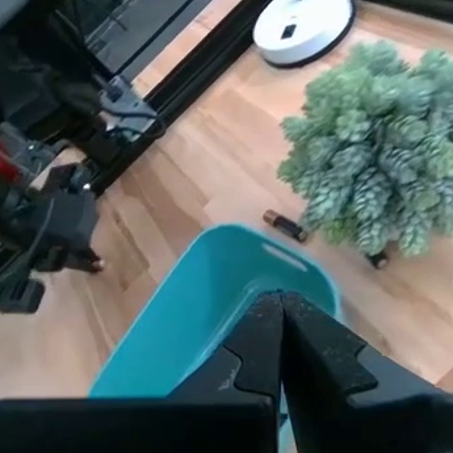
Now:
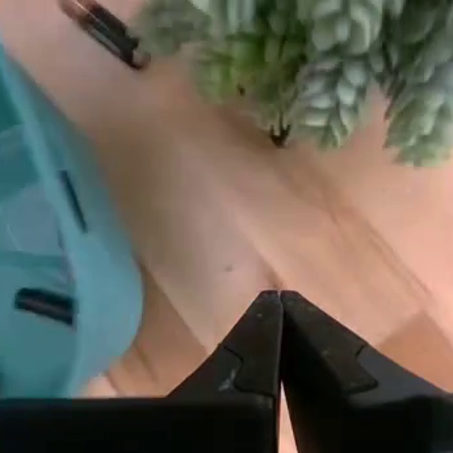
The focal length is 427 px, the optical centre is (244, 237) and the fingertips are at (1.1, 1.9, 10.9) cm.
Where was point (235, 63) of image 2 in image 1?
[336, 228]
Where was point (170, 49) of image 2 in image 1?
[314, 228]
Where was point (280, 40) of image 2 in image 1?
[351, 218]
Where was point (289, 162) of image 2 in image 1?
[384, 277]
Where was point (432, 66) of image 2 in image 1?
[406, 218]
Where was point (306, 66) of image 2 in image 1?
[361, 225]
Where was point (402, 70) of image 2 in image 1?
[397, 221]
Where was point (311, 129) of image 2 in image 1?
[366, 246]
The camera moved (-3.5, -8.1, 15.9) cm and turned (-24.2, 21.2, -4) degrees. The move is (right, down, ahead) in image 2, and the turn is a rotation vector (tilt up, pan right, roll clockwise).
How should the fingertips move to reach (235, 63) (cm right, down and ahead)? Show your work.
Match in image 1: (336, 228)
Lens distortion: small
Without the rotation = (336, 228) rotated by (24.2, -21.2, 4) degrees = (182, 35)
Shift in x = 182 - 235 = -53 px
Pixels from centre = 182 - 244 = -62 px
Depth = (focal length · move right - pixels from centre · move ahead) / shift = (427 · (-3.5) - (-62) · 15.9) / (-53) = (-1494.5 - (-985.8)) / (-53) = -508.7 / (-53) = 9.6 cm
Right of the camera = (x - centre x) · depth / focal length = (235 - 244) · 9.6 / 427 = -0.2 cm
Down from the camera = (y - centre y) · depth / focal length = (63 - 237) · 9.6 / 427 = -3.9 cm
Offset = (right, down, depth) - fingertips = (-0.2, -3.9, 9.6) - (1.1, 1.9, 10.9) = (-1.3, -5.8, -1.3) cm
Between the fingers? no
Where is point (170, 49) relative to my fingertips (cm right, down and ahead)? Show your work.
Match in image 1: (314, 228)
Lens distortion: small, but the shift is too small to rely on once the turn is undone
Depth by eye ≈ 12.5 cm
Right of the camera = (x - centre x) · depth / focal length = (170 - 244) · 12.5 / 427 = -2.2 cm
Down from the camera = (y - centre y) · depth / focal length = (49 - 237) · 12.5 / 427 = -5.5 cm
Offset = (right, down, depth) - fingertips = (-2.2, -5.5, 12.5) - (1.1, 1.9, 10.9) = (-3.3, -7.4, 1.6) cm
Between the fingers? no
